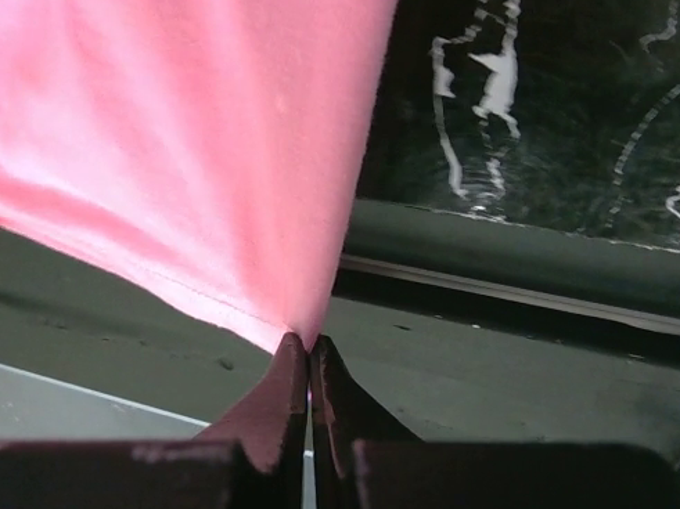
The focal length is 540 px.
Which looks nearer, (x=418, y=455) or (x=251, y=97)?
(x=418, y=455)

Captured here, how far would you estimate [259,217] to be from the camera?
0.484 ft

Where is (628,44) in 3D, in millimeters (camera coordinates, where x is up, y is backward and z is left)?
(43, -115, -59)

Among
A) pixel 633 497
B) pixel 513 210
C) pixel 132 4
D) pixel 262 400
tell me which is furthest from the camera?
pixel 513 210

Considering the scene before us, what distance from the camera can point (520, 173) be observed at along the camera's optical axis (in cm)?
14.0

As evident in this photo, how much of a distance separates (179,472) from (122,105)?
135 mm

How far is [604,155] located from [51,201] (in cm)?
16.3

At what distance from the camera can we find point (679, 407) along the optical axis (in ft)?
0.595

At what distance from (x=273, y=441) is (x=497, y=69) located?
0.311ft

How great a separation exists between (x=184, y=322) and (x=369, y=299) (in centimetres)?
8.5

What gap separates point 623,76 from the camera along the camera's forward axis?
0.390ft

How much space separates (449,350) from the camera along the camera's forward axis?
7.58 inches

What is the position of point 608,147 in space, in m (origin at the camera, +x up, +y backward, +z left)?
(0.025, -0.130, -0.063)

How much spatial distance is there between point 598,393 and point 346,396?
126mm

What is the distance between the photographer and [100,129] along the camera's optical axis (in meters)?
0.152

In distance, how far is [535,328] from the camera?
0.587 ft

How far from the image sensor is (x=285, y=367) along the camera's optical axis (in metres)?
0.117

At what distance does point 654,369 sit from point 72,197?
0.193m

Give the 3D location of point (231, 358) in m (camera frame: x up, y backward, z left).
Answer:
(-0.046, -0.233, 0.047)

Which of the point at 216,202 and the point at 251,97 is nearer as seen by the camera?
the point at 251,97

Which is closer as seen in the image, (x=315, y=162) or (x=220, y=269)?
(x=315, y=162)

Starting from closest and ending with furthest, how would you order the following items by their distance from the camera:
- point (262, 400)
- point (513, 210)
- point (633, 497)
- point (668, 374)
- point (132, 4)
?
point (633, 497) < point (262, 400) < point (132, 4) < point (513, 210) < point (668, 374)

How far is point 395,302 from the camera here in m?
0.187
